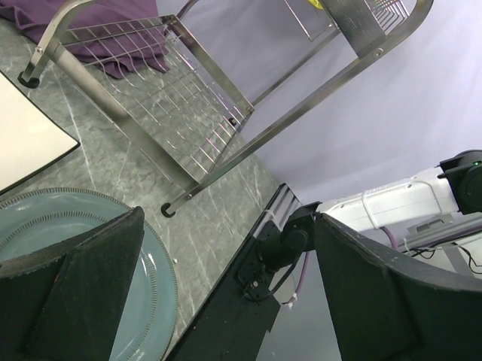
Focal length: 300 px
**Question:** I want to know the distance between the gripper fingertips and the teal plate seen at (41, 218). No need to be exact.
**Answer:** 25 cm, roughly.

